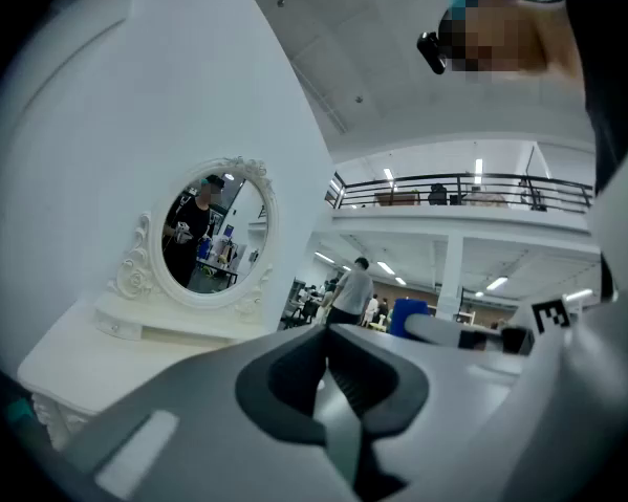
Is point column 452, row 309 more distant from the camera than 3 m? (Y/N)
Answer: N
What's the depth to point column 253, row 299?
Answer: around 0.8 m
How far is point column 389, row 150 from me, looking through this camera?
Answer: around 3.4 m
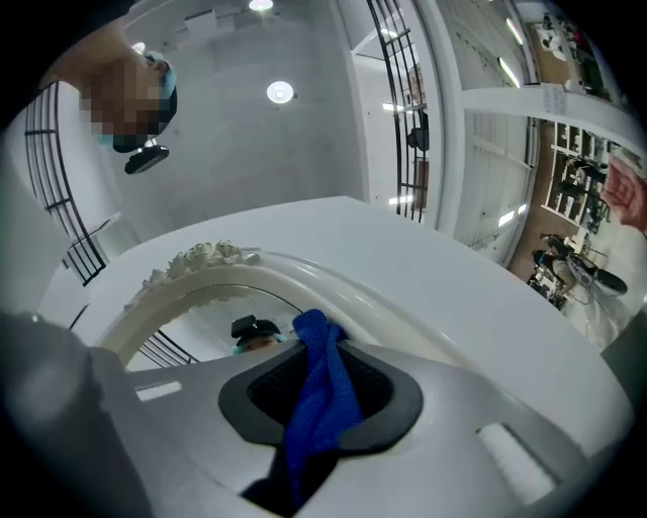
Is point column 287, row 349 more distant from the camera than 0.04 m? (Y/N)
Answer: Y
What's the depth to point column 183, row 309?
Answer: around 0.2 m
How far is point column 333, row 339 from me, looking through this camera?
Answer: around 0.1 m
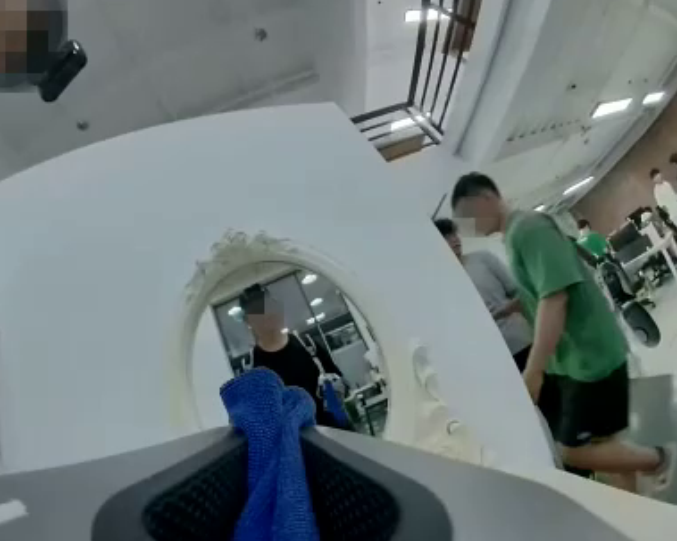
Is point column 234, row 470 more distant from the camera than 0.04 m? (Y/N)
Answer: Y
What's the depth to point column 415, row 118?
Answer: around 3.3 m
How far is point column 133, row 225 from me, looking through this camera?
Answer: around 0.7 m
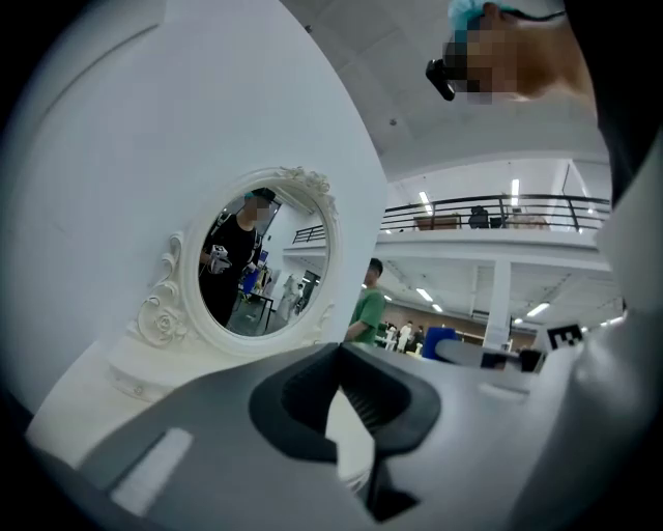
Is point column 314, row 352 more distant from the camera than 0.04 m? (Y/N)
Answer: Y
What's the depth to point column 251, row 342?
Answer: around 0.5 m
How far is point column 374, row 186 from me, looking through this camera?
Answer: around 0.9 m
